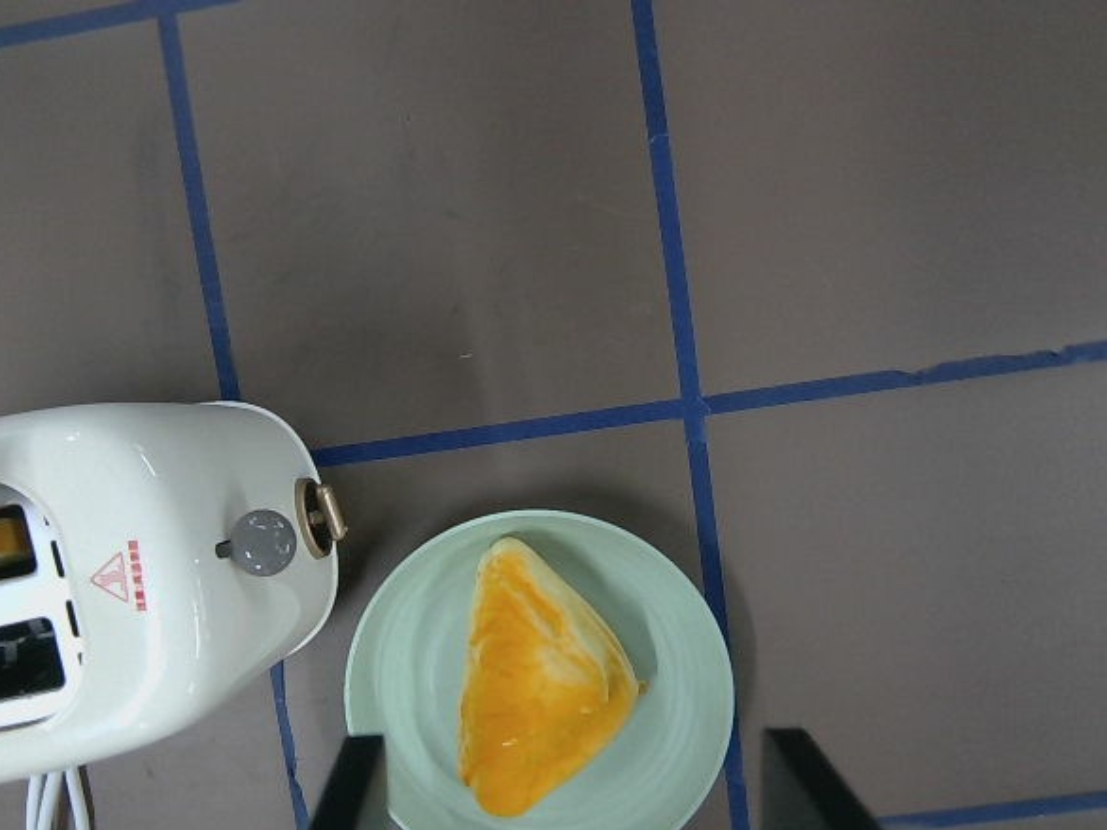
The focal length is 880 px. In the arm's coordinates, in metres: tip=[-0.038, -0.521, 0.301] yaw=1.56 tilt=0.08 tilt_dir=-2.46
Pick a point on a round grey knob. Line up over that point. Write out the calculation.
Round grey knob: at (261, 547)
Spot straight below the gripper: (561, 537)
Offset right in the picture ≈ -0.109 m
Offset up in the picture ≈ 0.018 m
Picture right, in the arm's axes = (cos(yaw), sin(yaw)) = (cos(1.56), sin(1.56)) = (0.011, 1.000)
Picture up, in the arm's axes = (-sin(yaw), cos(yaw)) = (-1.000, 0.011)
Move = offset right × picture right + offset up × picture up = -0.109 × (0.011, 1.000) + 0.018 × (-1.000, 0.011) = (-0.019, -0.109) m
Target = tip + move = (-0.038, -0.521) + (-0.019, -0.109) = (-0.057, -0.630) m
Length of the move = √((-0.019)² + (-0.109)²) = 0.111 m
Lined up before the move (within 0.02 m)? 0.111 ≥ 0.02, so no
